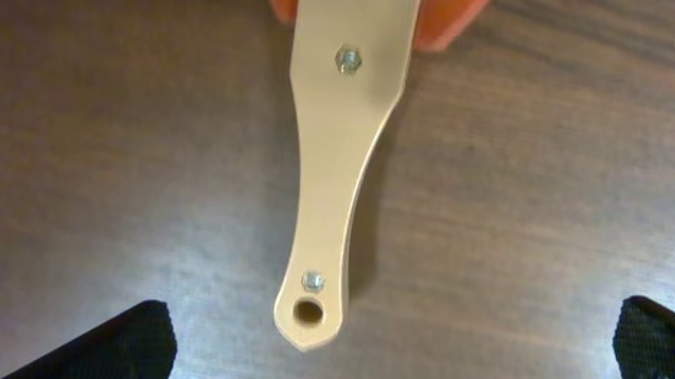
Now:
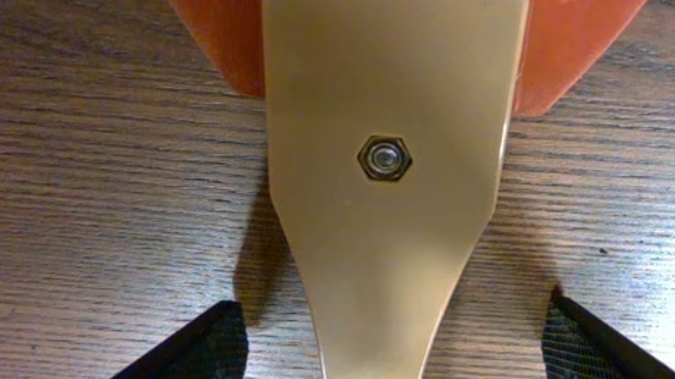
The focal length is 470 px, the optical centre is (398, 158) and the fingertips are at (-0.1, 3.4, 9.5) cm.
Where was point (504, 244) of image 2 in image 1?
[415, 134]
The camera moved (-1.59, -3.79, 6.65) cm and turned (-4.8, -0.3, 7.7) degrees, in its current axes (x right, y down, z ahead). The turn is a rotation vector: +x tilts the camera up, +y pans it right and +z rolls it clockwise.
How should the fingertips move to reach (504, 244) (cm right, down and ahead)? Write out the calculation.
Same point in image 1: (415, 134)
Lens distortion: small
With the camera's turn undone = (415, 134) rotated by (4.8, 0.3, -7.7) degrees = (412, 92)
Disparity in y = 92 - 244 = -152 px
Pixels from centre = 92 - 158 = -66 px
Depth = (focal length * move down - pixels from centre * move ahead) / disparity = (470 * (-3.79) - (-66) * 6.65) / (-152) = (-1781.3 - (-438.9)) / (-152) = -1342.4 / (-152) = 8.8 cm
Right of the camera = (x - centre x) * depth / focal length = (504 - 398) * 8.8 / 470 = 2.0 cm
Down from the camera = (y - centre y) * depth / focal length = (244 - 158) * 8.8 / 470 = 1.6 cm
From the fingertips = (right, down, depth) - fingertips = (2.0, 1.6, 8.8) - (-0.1, 3.4, 9.5) = (2.1, -1.8, -0.7) cm
Would the fingertips close on that exact spot? no
